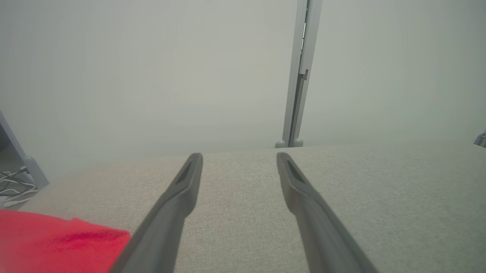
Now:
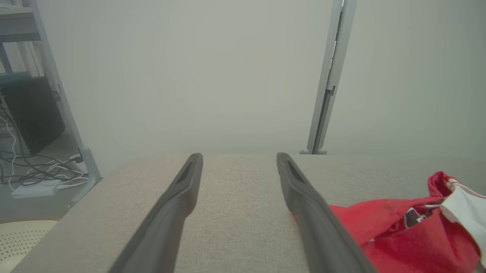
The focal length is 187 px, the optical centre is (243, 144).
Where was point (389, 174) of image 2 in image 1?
[370, 166]
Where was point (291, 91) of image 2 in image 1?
[261, 77]
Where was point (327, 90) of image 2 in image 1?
[300, 74]
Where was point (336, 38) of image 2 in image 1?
[306, 16]
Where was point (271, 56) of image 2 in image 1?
[234, 37]
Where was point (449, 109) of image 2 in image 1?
[423, 89]
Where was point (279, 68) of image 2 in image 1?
[245, 52]
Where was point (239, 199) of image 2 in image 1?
[191, 218]
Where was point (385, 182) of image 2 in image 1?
[367, 177]
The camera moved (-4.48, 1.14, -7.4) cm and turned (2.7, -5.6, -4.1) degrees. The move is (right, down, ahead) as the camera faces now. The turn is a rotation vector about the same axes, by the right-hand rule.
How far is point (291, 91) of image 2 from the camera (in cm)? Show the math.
Match in image 1: (261, 77)
Lens distortion: small
Corrected for the turn = (261, 77) rotated by (-2.7, 5.6, 4.1) degrees = (284, 88)
Shift in x = 284 - 291 = -7 px, too small to triangulate
Depth by eye: about 69.2 cm
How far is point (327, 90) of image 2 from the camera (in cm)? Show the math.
Match in image 1: (300, 74)
Lens distortion: small
Corrected for the turn = (300, 74) rotated by (-2.7, 5.6, 4.1) degrees = (324, 86)
Shift in y = 86 - 90 = -4 px, too small to triangulate
Depth by eye: about 70.2 cm
